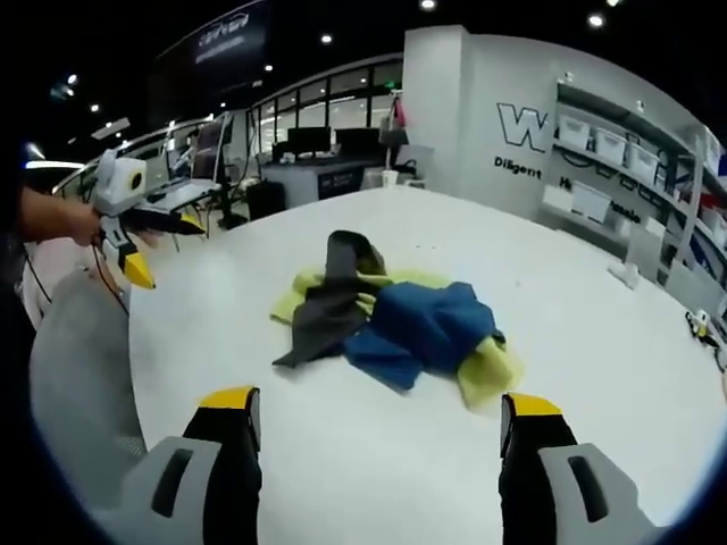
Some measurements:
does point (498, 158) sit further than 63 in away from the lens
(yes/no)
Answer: Yes
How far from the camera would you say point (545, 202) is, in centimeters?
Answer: About 149.1 cm
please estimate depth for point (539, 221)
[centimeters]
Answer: About 195.0 cm
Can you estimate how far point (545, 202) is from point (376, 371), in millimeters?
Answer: About 1977 mm
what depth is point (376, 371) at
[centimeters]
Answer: About 24.9 cm
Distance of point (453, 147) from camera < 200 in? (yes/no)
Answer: Yes
